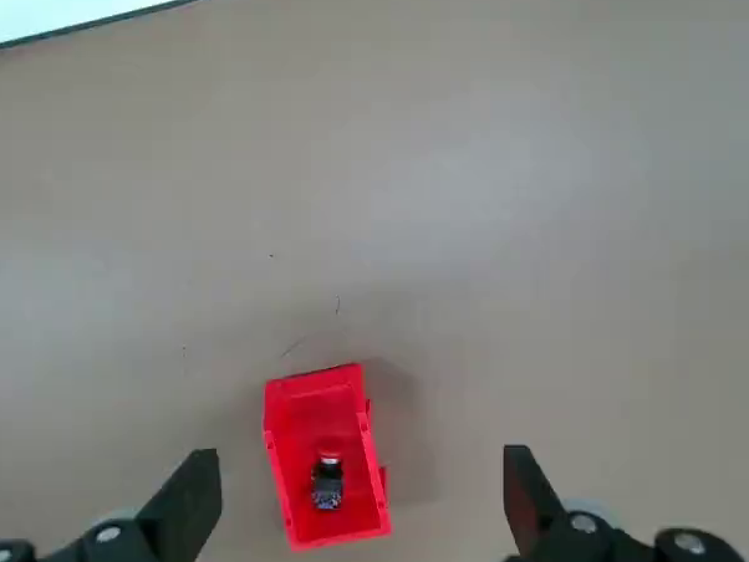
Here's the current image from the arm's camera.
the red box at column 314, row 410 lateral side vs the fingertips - Left
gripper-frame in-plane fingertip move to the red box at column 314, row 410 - Left: 0.086m, down: 0.148m
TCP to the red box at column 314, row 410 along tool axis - 0.406m
